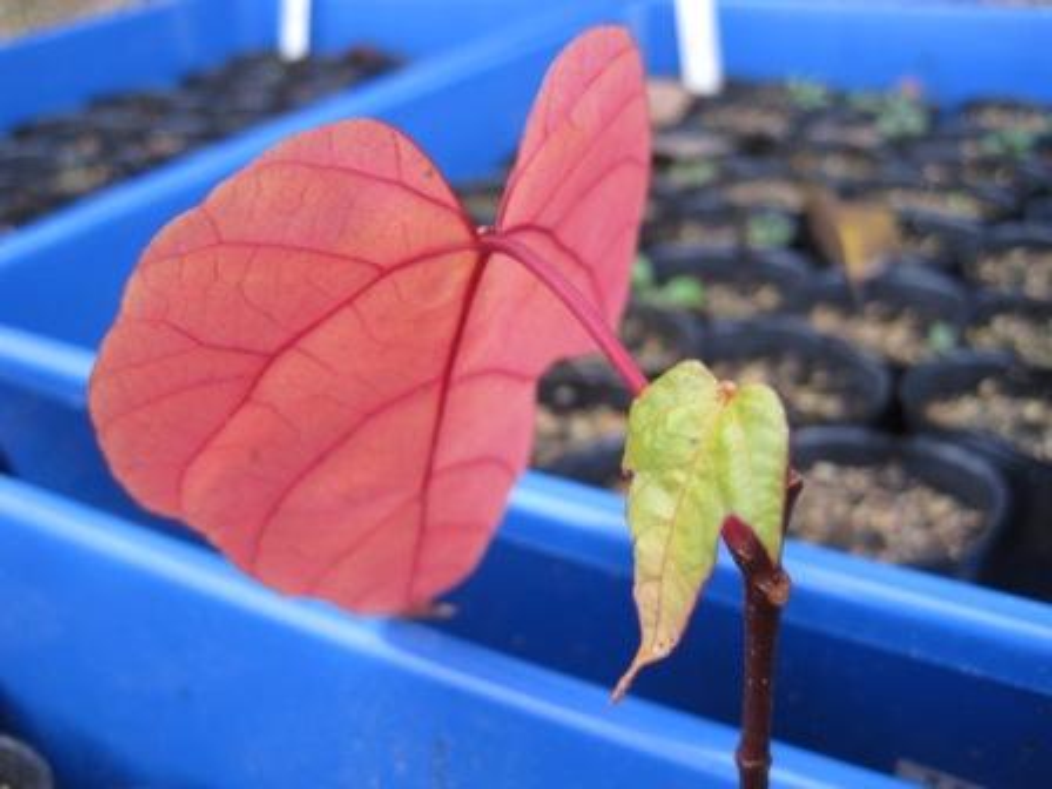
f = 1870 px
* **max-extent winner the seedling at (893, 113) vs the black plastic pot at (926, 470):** The black plastic pot.
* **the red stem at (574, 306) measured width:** 0.3 centimetres.
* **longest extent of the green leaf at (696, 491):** 4.4 centimetres.
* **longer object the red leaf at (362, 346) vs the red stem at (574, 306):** The red leaf.
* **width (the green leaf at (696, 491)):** 2.2 centimetres.
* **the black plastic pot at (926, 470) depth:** 50.4 centimetres.
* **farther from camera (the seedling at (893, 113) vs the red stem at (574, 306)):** The seedling.
